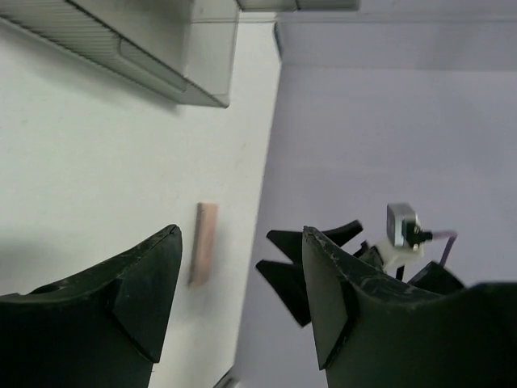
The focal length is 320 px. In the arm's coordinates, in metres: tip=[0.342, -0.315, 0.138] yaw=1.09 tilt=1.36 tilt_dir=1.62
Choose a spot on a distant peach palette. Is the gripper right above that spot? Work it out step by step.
Distant peach palette: at (204, 242)
Where the gripper would land: (35, 208)
Offset right in the picture ≈ 0.194 m
Offset up in the picture ≈ -0.125 m
Picture right, in the arm's axes = (cos(yaw), sin(yaw)) = (cos(1.09), sin(1.09)) = (0.462, 0.887)
Picture up, in the arm's axes = (-sin(yaw), cos(yaw)) = (-0.887, 0.462)
Move = offset right * picture right + offset up * picture up = 0.194 * (0.462, 0.887) + (-0.125) * (-0.887, 0.462) = (0.201, 0.114) m
New position = tip + move = (0.342, -0.315) + (0.201, 0.114) = (0.543, -0.201) m
Length of the move = sqrt(0.201^2 + 0.114^2) = 0.231 m
Lined up (within 0.02 m)? 0.231 >= 0.02, so no
